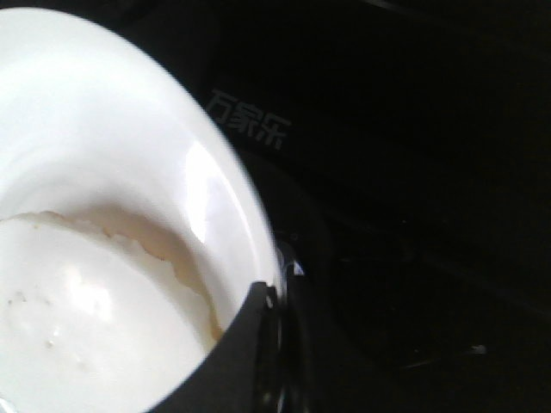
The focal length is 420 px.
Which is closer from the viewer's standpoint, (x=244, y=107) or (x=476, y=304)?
(x=476, y=304)

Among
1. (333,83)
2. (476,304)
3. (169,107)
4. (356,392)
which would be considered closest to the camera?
(356,392)

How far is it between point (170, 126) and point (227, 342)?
0.068m

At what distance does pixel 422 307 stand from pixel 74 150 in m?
0.147

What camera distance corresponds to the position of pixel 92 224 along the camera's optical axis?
13.1cm

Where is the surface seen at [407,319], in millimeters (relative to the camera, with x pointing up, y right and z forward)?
(-52, 57, 180)

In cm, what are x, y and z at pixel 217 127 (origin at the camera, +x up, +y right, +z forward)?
(3.4, -2.7, 20.9)

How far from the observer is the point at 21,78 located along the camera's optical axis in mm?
133

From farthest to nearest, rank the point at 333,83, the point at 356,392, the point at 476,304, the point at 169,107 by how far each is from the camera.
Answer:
the point at 333,83, the point at 476,304, the point at 169,107, the point at 356,392

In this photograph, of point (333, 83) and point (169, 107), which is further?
point (333, 83)

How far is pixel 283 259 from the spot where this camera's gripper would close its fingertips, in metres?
0.057

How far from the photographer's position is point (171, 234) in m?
0.132

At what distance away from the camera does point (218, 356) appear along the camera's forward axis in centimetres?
7.7

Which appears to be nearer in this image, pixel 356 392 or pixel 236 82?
pixel 356 392

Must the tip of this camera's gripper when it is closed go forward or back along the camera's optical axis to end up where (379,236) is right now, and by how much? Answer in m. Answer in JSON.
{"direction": "forward", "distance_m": 0.070}

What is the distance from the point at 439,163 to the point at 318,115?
58 mm

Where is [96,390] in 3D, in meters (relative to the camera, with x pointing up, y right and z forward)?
(-0.060, -0.054, 0.132)

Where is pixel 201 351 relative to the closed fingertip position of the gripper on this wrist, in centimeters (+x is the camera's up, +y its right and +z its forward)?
(-1.2, -2.3, 0.3)

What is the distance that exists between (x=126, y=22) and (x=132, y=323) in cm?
17.0

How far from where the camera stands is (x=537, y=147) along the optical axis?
177 millimetres

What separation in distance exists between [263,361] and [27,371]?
0.340 feet

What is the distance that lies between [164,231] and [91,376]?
0.163 feet

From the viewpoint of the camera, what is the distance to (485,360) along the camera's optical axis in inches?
6.77

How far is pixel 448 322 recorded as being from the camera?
0.580 feet

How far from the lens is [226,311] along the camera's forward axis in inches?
4.99

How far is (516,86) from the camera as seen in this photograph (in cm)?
18.2

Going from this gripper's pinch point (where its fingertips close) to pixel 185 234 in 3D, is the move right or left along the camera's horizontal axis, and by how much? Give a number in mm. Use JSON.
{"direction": "left", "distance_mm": 30}
